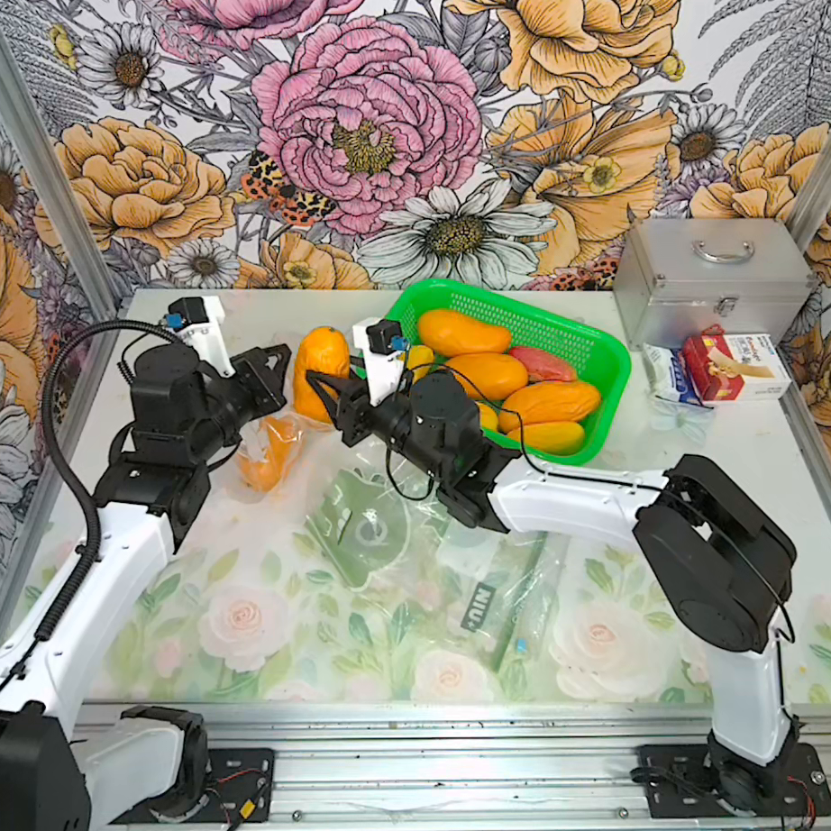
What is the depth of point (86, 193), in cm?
110.5
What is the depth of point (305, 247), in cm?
118.7
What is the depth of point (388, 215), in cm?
114.4
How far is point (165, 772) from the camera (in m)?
0.63
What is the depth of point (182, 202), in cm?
112.3
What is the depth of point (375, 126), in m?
1.01
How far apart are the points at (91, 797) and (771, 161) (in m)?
1.16
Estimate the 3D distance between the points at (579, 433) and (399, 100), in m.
0.55
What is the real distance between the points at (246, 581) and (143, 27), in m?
0.75
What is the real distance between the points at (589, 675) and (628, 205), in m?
0.72
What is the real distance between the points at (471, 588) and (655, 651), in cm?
23.9
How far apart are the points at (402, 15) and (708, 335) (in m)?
0.69
